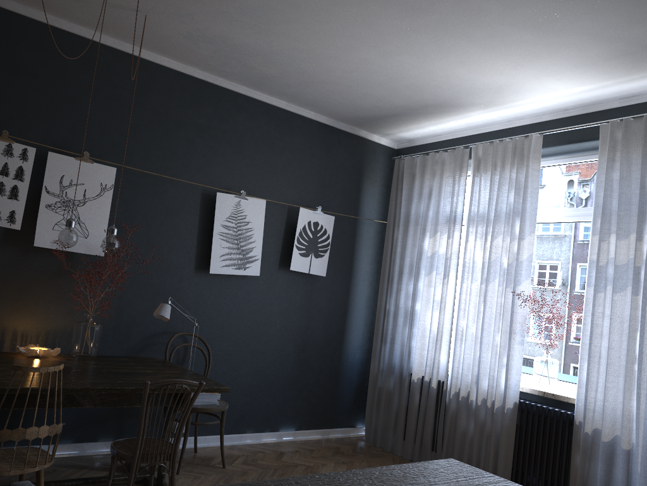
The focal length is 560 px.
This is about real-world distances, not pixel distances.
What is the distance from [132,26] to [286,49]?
1065 millimetres

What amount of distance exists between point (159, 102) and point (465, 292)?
9.44 feet

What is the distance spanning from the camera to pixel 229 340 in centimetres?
473

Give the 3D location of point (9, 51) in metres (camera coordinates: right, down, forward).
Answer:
(-2.08, -1.33, 3.72)

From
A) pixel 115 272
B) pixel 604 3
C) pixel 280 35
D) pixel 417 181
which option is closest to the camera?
pixel 604 3

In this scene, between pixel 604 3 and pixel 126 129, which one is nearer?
pixel 604 3

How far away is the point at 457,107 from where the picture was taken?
4603 mm

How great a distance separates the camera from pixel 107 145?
4.10m

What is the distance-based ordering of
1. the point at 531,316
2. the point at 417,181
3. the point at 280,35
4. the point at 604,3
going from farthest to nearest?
the point at 417,181 → the point at 531,316 → the point at 280,35 → the point at 604,3

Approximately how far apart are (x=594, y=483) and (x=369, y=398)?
218cm

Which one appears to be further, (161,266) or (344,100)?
(344,100)

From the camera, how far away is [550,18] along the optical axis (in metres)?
3.09

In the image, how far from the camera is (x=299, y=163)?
513cm

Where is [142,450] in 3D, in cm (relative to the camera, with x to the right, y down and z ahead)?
(-93, 102, 288)

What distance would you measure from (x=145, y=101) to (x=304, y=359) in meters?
2.61

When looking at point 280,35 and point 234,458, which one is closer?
point 280,35

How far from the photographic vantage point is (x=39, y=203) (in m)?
3.83

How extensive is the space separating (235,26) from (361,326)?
122 inches

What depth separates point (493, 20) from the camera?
3190 millimetres

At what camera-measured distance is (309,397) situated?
17.2 ft

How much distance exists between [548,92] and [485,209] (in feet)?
3.37

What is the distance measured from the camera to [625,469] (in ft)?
11.3

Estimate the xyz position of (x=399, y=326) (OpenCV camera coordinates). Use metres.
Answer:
(0.72, 0.70, 5.27)
